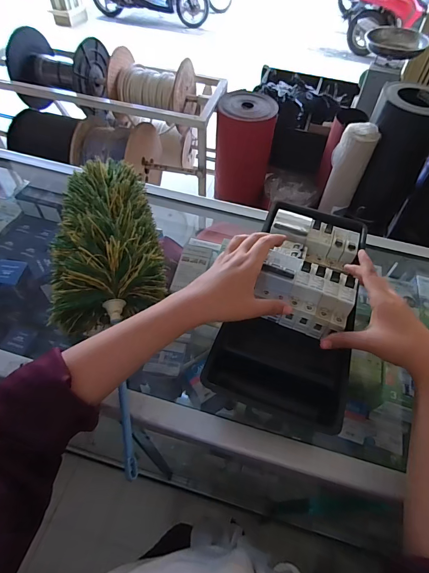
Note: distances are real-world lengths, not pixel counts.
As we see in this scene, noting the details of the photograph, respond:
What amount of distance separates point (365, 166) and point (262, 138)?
41.3cm

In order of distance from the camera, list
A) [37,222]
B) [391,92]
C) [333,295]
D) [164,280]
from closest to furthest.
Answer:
[333,295]
[164,280]
[37,222]
[391,92]

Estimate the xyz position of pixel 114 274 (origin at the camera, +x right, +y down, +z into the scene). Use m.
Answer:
(-0.129, -0.016, 0.426)

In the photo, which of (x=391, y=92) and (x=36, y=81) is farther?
(x=36, y=81)

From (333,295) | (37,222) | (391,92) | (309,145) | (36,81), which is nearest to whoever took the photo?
(333,295)

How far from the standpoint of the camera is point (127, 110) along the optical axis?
125.1 cm

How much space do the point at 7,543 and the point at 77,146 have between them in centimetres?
131.5

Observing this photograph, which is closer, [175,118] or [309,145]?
[175,118]

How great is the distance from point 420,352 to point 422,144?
120.8cm

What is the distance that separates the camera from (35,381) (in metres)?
0.280

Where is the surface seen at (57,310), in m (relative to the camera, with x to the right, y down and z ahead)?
(-0.193, 0.030, 0.412)

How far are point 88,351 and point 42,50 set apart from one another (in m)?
1.643

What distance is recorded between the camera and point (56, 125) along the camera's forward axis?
1513mm

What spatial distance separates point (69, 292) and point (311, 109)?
157.9 cm

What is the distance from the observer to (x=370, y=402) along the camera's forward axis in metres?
0.494

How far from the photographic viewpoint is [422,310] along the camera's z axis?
553 mm

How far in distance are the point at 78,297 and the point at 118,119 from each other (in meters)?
1.170

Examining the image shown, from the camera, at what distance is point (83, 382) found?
0.983ft

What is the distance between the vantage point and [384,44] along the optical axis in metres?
1.361

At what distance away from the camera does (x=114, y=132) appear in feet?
4.294

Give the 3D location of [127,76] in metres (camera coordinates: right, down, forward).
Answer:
(-0.334, -0.807, 1.243)

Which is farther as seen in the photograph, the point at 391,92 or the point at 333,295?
the point at 391,92

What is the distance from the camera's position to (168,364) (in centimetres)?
55.9
